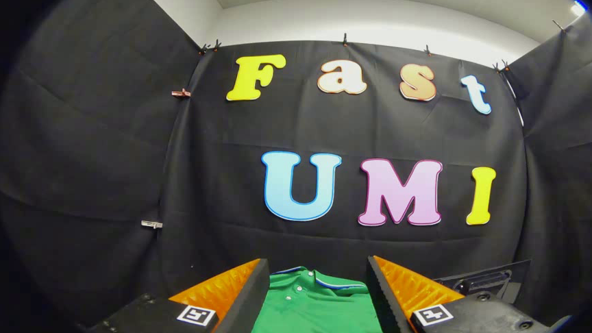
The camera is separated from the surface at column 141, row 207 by 0.779 m.
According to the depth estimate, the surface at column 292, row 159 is 0.938 m from the camera.
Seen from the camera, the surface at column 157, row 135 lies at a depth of 0.883 m.
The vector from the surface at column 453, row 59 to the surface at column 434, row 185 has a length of 0.912 m.
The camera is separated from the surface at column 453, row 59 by 0.941 m.
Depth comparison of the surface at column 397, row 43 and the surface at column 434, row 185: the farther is the surface at column 397, row 43.
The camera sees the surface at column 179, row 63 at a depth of 0.937 m.
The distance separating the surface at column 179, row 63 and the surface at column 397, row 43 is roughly 1.242 m.
